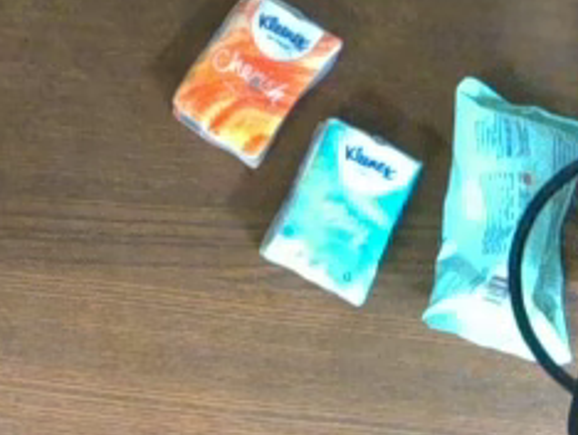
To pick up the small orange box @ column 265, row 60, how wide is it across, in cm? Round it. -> about 5 centimeters
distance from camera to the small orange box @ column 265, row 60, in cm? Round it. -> about 40 centimeters
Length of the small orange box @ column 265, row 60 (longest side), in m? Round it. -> about 0.08 meters
